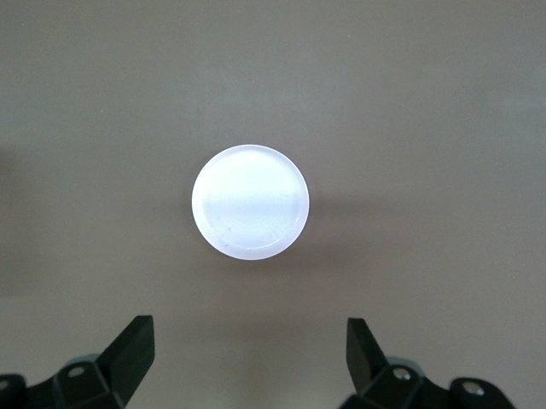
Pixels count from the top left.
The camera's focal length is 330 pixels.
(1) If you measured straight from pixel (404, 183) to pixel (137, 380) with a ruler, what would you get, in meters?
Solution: 0.496 meters.
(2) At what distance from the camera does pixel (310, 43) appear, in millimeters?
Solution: 498 millimeters.
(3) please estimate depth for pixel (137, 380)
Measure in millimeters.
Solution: 131 millimeters.
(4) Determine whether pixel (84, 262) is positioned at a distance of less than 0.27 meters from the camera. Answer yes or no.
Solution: No.
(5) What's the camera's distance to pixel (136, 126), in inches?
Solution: 20.3 inches.
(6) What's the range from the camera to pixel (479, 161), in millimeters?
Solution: 531 millimeters.
